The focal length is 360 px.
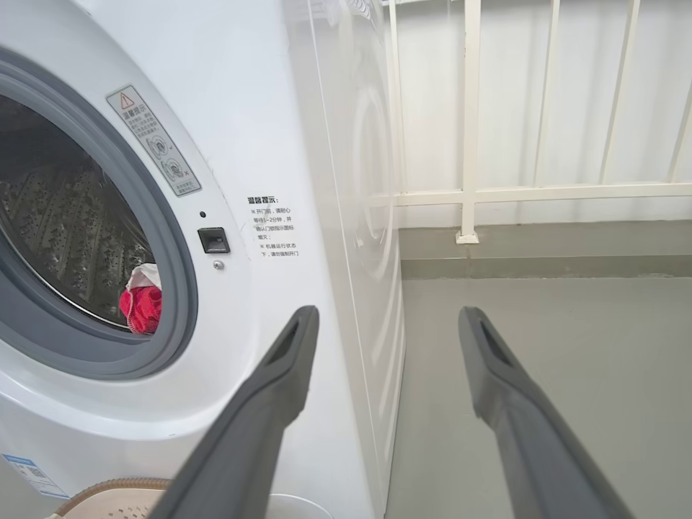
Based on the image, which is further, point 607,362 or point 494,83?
point 494,83

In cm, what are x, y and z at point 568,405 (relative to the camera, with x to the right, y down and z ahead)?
(43.9, 28.8, 63.8)

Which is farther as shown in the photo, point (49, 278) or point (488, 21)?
point (488, 21)

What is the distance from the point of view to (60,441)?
0.49m

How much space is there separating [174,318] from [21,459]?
18.42 inches

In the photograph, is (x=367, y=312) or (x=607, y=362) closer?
(x=367, y=312)

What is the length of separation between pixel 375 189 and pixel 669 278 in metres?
1.08

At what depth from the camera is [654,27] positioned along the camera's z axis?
933mm

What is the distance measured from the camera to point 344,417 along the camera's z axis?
0.34 meters

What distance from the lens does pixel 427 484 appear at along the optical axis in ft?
1.79

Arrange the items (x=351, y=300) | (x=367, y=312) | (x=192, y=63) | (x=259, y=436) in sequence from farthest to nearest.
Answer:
(x=367, y=312), (x=351, y=300), (x=192, y=63), (x=259, y=436)

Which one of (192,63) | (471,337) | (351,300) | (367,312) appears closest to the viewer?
(471,337)

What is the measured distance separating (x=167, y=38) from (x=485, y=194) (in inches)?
43.45

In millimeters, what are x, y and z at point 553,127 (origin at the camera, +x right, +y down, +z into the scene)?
(664, -424, 1107)

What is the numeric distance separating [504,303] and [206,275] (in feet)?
2.91

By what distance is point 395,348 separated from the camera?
0.65 meters

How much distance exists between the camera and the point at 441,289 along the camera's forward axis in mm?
1100

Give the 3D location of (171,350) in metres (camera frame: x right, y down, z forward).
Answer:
(-0.182, 0.096, 0.378)

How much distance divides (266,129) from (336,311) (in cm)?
14.4

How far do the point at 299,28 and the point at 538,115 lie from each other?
113.0 cm

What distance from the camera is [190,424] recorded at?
414 mm

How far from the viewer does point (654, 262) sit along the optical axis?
38.09 inches

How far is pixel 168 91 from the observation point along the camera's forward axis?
24.3 cm
